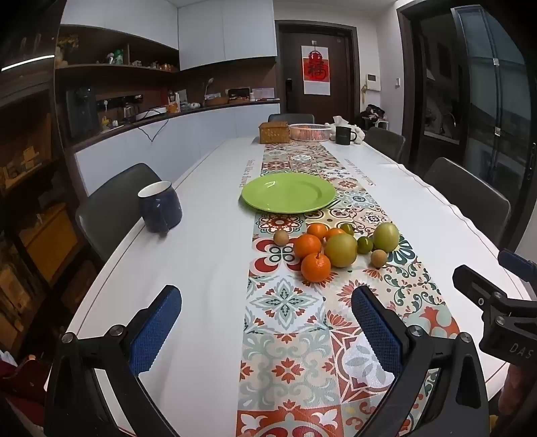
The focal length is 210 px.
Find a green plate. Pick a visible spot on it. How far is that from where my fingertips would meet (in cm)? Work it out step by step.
Where the fingertips would meet: at (265, 282), depth: about 13.1 cm
Green plate: at (284, 193), depth: about 49.7 cm
Ahead = object depth - fingertip depth = 49.7 - 13.1 = 36.6 cm
Right of the fingertips: about 4.5 cm
Down from the fingertips: about -12.0 cm
Straight-line distance = sqrt(ahead^2 + right^2 + down^2) = sqrt(36.6^2 + 4.5^2 + (-12.0)^2) = 38.8 cm
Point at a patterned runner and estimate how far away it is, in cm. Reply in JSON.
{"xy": [312, 376], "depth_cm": 16.6}
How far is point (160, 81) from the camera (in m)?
1.681
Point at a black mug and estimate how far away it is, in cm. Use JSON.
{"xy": [161, 210], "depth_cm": 35.5}
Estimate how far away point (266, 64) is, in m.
1.765
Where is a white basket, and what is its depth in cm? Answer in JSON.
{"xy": [302, 132], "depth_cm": 104.0}
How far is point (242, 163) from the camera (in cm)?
75.9
